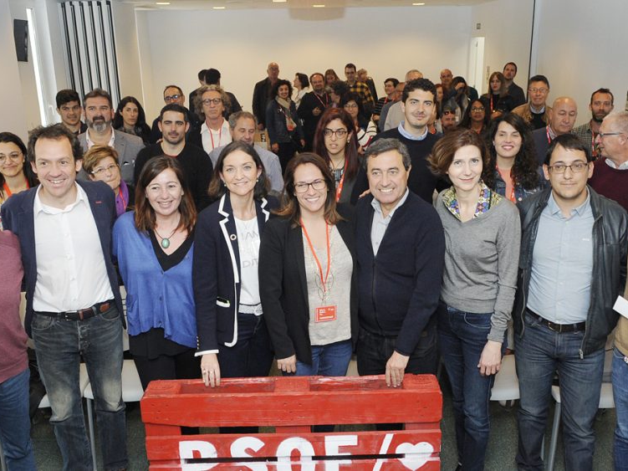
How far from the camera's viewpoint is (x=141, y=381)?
279 cm

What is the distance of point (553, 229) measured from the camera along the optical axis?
248 centimetres

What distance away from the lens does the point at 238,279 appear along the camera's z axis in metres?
2.59

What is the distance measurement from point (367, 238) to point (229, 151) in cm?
72

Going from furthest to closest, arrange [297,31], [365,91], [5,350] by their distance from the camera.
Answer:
[297,31] > [365,91] > [5,350]

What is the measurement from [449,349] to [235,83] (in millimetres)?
13666

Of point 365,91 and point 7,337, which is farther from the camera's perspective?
point 365,91

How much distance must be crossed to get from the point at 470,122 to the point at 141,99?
27.4 feet

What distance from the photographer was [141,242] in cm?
262

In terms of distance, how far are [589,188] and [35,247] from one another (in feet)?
7.68

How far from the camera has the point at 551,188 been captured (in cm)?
254

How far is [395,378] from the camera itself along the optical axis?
2.39 metres

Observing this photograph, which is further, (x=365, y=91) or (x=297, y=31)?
(x=297, y=31)

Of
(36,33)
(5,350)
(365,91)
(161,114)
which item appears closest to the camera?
(5,350)

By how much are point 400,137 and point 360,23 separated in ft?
40.6

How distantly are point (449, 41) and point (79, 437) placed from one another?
14.6 metres

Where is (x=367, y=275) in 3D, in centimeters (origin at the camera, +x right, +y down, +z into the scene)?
(23, 17, 256)

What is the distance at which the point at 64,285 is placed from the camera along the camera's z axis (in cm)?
256

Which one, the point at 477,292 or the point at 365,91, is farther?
the point at 365,91

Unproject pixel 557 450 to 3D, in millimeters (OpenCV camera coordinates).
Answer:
(1326, 1171, 3259)

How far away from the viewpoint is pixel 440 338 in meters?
2.79

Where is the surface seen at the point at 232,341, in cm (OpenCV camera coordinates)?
(-36, 46, 261)

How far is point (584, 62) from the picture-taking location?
8.37 meters
